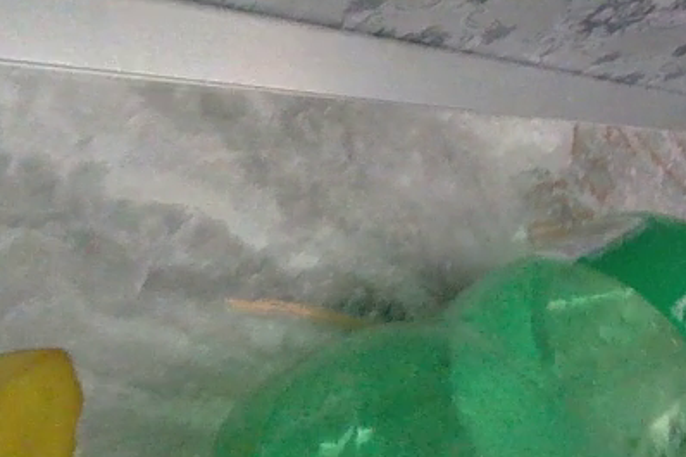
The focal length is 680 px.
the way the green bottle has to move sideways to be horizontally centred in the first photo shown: left.
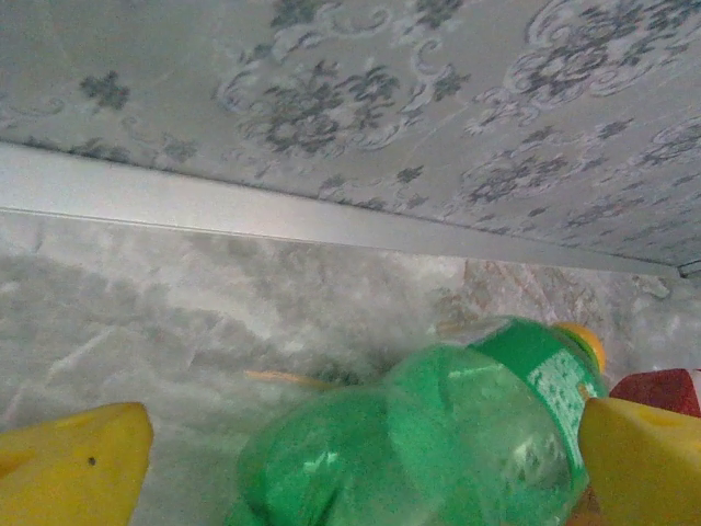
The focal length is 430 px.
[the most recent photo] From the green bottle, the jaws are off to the left as seen in the photo.
